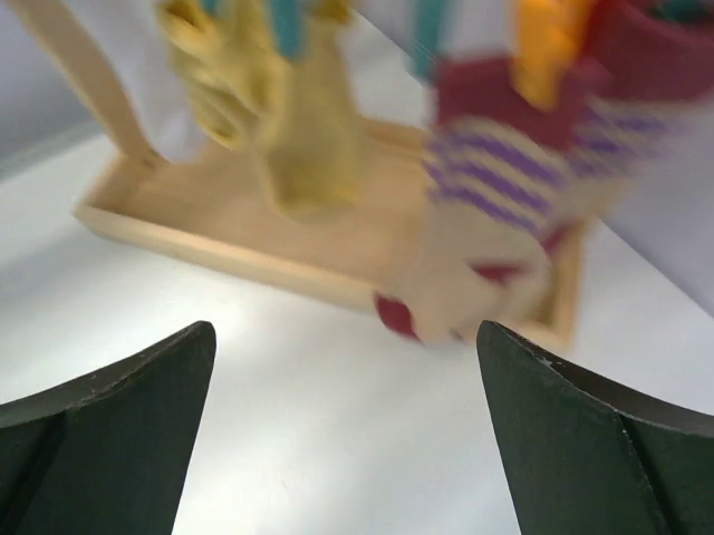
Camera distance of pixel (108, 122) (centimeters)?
47.7 centimeters
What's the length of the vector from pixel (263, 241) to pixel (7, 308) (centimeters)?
31.9 centimeters
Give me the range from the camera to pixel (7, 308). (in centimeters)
52.2 centimeters
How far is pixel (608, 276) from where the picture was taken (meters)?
0.499 meters
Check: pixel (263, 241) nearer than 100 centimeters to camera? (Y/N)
Y
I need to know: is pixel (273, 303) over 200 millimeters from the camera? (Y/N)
Y
